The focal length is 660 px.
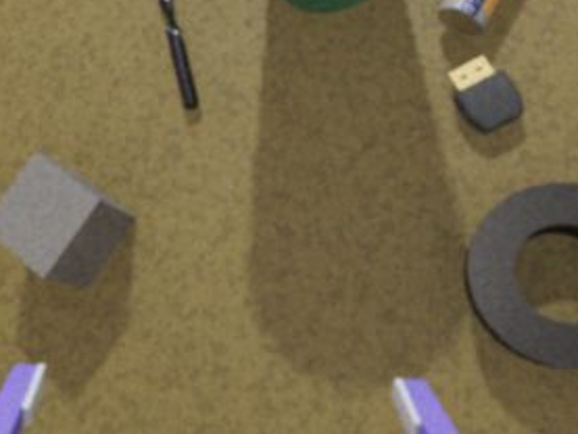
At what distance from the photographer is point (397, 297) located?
25.8cm

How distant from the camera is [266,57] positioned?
285mm

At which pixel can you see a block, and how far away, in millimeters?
(59, 222), 246 millimeters

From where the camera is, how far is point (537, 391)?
24.4 cm

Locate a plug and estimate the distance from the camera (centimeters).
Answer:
[485, 97], 25.7 centimeters

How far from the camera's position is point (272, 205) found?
272 millimetres

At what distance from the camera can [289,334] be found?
10.29 inches
